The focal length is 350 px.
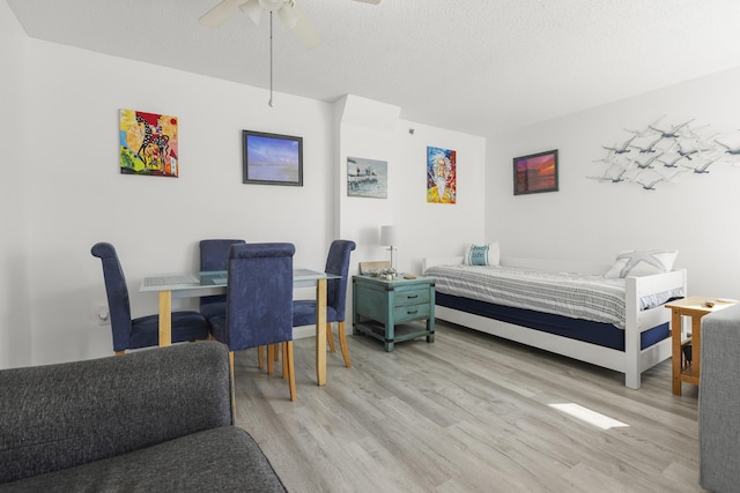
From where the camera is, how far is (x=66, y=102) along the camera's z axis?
8.46ft

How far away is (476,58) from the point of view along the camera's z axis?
272 centimetres

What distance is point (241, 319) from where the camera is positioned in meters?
2.02

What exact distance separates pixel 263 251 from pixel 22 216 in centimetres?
173

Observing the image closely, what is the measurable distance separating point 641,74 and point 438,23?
1.96 m

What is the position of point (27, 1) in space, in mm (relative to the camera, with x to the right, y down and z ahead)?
(-2003, -1432, 2070)

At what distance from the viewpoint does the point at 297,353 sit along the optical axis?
3082mm

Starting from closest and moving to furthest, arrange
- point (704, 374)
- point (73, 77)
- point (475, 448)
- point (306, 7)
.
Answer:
point (704, 374) → point (475, 448) → point (306, 7) → point (73, 77)

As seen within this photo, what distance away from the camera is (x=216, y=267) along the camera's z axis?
9.75 feet

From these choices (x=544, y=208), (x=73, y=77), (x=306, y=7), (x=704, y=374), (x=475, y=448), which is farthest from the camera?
(x=544, y=208)

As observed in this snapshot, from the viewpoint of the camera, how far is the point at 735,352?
128 cm

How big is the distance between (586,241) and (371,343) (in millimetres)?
2591

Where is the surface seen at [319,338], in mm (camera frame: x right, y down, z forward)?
(-345, 635, 2434)

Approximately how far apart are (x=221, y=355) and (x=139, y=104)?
2.65 meters

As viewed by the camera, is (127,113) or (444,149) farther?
(444,149)

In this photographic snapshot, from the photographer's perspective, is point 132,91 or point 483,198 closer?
point 132,91

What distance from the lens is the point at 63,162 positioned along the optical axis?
257 centimetres

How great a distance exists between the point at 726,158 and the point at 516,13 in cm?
228

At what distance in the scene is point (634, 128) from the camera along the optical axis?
345cm

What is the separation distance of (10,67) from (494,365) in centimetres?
380

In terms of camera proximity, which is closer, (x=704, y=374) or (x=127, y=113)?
(x=704, y=374)

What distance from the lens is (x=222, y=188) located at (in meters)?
3.15

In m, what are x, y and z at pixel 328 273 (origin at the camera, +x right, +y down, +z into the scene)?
(-0.35, 0.22, 2.98)
